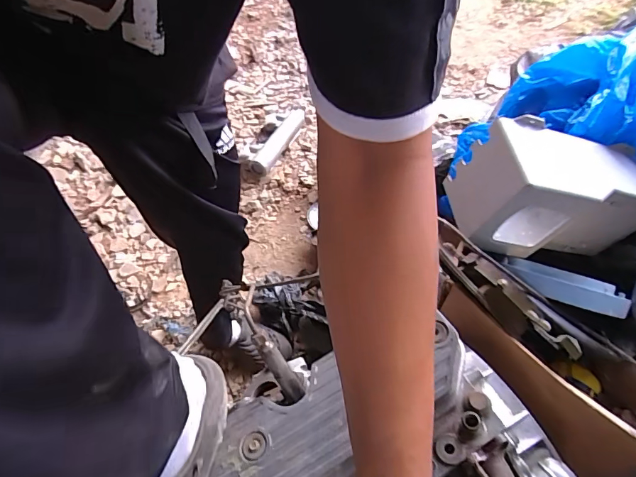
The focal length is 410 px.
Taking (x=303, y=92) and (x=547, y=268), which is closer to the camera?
(x=547, y=268)

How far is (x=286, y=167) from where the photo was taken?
1.575 m

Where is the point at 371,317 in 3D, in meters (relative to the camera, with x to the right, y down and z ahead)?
(0.034, 0.050, 0.256)

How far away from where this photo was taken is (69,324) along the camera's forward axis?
22.4 cm

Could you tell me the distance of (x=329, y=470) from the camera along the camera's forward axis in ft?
1.253

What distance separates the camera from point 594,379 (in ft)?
2.706

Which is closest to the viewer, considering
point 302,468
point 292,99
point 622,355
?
point 302,468

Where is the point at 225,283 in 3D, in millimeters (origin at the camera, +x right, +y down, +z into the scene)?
(-162, 79, 709)

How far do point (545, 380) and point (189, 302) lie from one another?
62.6 cm

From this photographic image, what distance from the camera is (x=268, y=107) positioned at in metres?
1.802

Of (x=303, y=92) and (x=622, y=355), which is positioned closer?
(x=622, y=355)

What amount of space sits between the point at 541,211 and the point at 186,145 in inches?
27.89

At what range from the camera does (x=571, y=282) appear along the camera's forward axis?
0.790 meters

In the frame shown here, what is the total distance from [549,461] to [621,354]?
1.069 ft

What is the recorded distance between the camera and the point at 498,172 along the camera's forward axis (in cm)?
75.7

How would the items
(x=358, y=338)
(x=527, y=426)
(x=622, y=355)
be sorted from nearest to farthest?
(x=358, y=338) → (x=527, y=426) → (x=622, y=355)

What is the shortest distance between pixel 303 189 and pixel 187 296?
2.996ft

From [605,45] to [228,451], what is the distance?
114.0cm

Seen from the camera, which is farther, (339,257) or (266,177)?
(266,177)

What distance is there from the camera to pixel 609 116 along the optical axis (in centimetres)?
84.2

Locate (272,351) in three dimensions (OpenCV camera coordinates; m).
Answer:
(-0.049, 0.122, 0.441)

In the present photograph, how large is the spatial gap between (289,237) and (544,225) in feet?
2.646

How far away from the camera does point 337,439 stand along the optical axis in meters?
0.395
